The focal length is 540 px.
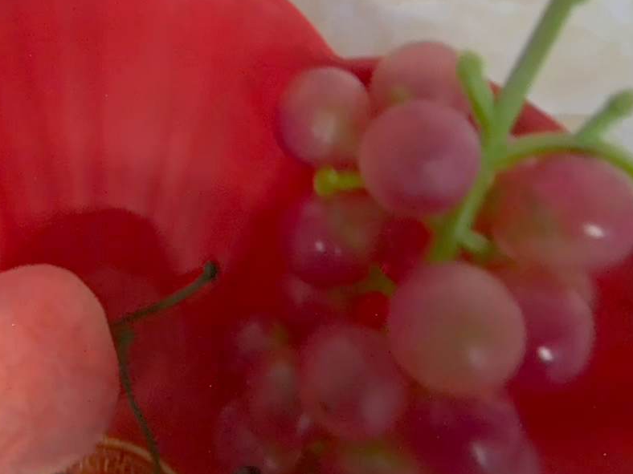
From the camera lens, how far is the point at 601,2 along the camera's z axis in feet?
0.676

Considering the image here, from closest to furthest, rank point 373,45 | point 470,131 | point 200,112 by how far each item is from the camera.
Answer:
point 470,131 < point 200,112 < point 373,45

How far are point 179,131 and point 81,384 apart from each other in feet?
0.185

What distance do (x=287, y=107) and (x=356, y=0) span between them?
0.088 metres

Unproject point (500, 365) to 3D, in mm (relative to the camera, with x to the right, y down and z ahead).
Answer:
(25, 17, 93)

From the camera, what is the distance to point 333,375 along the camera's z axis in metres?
0.099

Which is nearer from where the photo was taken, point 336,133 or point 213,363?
point 336,133

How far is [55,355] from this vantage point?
0.095 meters

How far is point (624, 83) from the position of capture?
0.201 metres

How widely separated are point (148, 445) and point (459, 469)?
70mm

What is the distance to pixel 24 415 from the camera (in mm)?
91

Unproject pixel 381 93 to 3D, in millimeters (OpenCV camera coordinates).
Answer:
(11, -26, 108)

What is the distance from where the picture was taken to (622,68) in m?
0.202

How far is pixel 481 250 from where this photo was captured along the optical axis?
0.109 meters

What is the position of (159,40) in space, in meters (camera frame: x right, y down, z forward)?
(-0.033, -0.040, 0.110)

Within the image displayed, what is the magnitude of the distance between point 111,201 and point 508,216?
84 mm

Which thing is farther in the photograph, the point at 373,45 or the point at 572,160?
the point at 373,45

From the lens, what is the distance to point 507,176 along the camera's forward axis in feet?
0.349

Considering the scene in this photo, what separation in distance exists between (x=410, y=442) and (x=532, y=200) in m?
0.043

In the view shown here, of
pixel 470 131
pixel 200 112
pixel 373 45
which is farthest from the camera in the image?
pixel 373 45

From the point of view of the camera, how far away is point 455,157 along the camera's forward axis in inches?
3.74

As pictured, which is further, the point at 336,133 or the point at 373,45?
the point at 373,45

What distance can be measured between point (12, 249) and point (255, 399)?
2.68 inches
